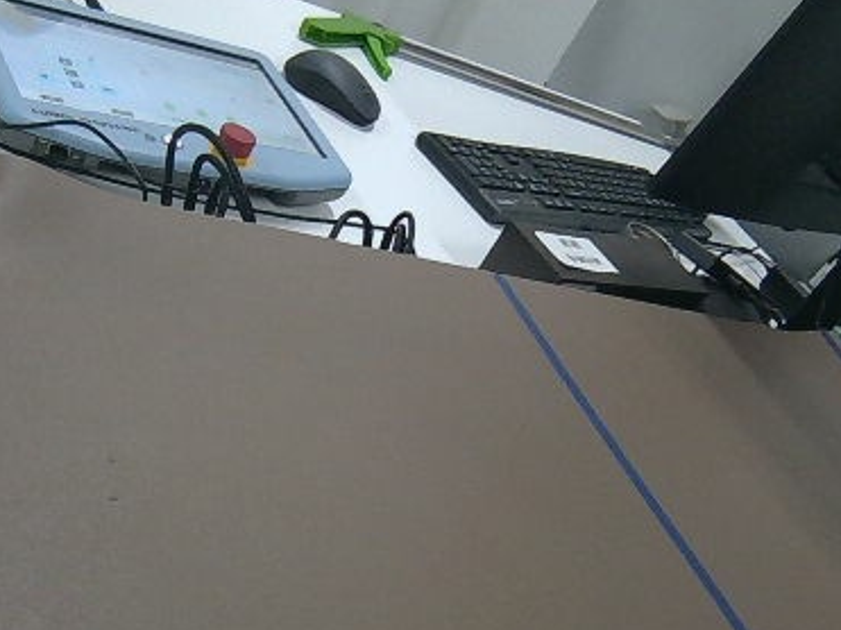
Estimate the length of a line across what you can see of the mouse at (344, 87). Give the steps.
True size ≈ 10.3 cm
Endpoints: (291, 57), (379, 108)
Size in the image = sqrt((379 - 291)^2 + (108 - 57)^2) = 102 px
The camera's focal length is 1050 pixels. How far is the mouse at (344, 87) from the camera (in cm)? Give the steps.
Distance = focal length * true size / size in the image = 1050 * 10.3 / 102 = 106.0 cm
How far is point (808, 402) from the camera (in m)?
0.835
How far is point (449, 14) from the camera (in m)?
2.477
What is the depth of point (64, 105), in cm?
76.1
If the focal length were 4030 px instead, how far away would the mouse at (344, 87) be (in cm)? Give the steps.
Distance = focal length * true size / size in the image = 4030 * 10.3 / 102 = 407.0 cm
